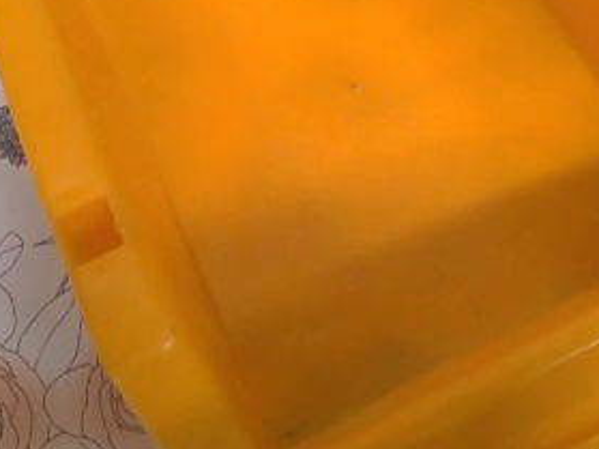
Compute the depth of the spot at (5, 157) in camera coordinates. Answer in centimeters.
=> It's 19.0 centimeters away.
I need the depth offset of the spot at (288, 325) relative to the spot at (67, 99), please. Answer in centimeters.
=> Roughly 6.8 centimeters.
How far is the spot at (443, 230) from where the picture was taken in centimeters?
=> It's roughly 18.0 centimeters from the lens.
